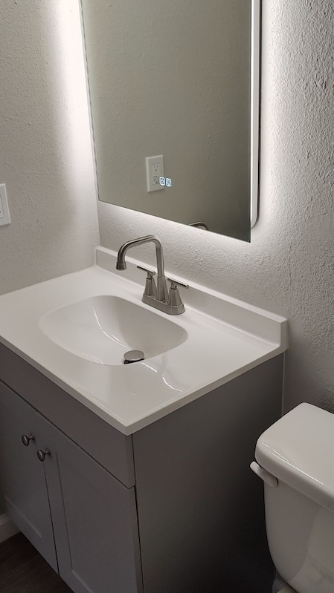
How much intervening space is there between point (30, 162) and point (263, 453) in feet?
3.52

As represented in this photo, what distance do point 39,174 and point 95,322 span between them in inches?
18.7

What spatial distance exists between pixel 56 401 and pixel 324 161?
820 millimetres

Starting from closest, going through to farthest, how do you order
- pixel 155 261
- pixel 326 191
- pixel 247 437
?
pixel 326 191 < pixel 247 437 < pixel 155 261

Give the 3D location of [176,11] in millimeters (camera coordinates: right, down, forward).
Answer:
(23, -702, 1442)

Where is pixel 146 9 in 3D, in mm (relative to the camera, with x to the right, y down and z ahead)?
(-52, -746, 1523)

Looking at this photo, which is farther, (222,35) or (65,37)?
(65,37)

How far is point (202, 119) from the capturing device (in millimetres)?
1461

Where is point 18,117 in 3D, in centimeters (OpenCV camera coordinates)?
(-42, -51, 169)

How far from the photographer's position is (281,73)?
4.10 ft

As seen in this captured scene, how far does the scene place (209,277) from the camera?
1.61m

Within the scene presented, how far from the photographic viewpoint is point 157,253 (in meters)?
1.58

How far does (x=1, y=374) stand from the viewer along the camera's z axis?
5.46 feet

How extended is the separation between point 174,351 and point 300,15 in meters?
0.80

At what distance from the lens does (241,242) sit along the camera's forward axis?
148 centimetres

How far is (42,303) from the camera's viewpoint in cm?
176

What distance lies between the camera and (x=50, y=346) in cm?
150

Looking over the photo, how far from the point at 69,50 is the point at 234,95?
2.17ft

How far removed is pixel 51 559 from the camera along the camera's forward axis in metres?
1.76

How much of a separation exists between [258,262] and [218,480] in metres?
0.53

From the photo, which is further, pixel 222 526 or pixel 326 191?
pixel 222 526

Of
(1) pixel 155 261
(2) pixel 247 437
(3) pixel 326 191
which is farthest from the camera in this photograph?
(1) pixel 155 261
